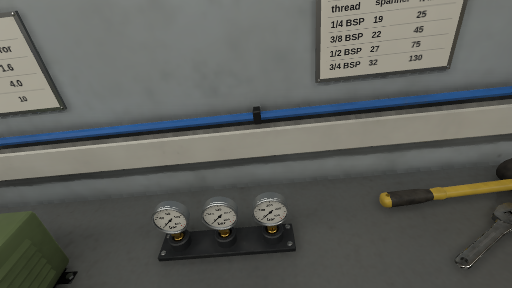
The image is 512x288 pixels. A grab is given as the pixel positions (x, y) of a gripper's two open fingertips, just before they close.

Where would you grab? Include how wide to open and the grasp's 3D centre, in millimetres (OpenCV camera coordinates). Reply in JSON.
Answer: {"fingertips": [[249, 210], [292, 211]], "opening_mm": 75, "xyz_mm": [26, 118, 481]}

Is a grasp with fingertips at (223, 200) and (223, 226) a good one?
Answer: Yes

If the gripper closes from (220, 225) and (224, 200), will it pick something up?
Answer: Yes

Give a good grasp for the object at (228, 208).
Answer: [[199, 214], [241, 212]]

